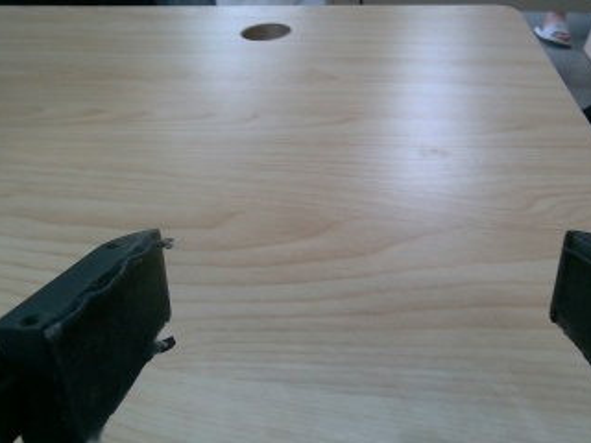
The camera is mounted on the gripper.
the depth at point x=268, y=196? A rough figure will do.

approximately 0.22 m

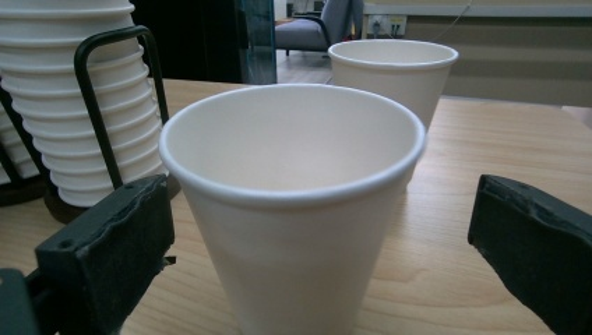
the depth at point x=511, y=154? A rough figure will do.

approximately 0.31 m

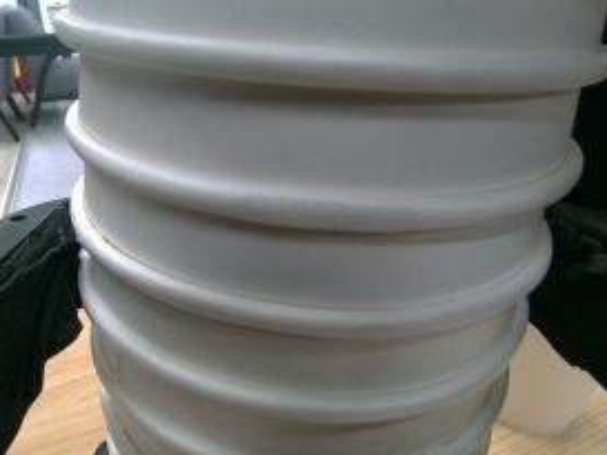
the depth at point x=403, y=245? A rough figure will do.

approximately 0.05 m

